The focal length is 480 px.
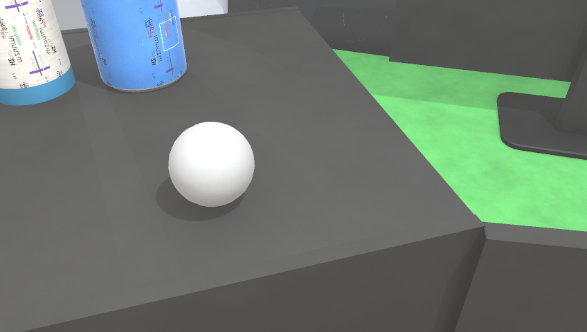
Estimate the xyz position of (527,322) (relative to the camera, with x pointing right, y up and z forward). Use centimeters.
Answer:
(15.0, -10.0, 30.7)

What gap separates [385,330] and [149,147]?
0.669 ft

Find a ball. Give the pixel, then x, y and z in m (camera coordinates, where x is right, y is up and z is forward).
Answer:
(211, 164), at (-0.044, 0.001, 0.257)

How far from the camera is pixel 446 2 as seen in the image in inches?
27.27

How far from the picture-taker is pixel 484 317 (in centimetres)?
31.0

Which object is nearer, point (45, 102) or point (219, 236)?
point (219, 236)

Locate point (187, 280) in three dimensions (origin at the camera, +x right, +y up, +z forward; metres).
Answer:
(-0.054, -0.058, 0.244)

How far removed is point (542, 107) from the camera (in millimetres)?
791

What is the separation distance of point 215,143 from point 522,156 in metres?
0.579

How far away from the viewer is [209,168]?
10.11 inches

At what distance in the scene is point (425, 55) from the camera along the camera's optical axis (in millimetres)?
748

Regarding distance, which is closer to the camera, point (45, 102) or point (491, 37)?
point (45, 102)

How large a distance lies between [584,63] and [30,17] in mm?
677

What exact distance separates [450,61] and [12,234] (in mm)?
652

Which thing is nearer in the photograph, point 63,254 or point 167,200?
point 63,254

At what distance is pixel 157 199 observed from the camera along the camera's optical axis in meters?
0.294

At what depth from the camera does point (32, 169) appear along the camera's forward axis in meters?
0.319

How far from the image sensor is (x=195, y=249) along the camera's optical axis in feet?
0.859
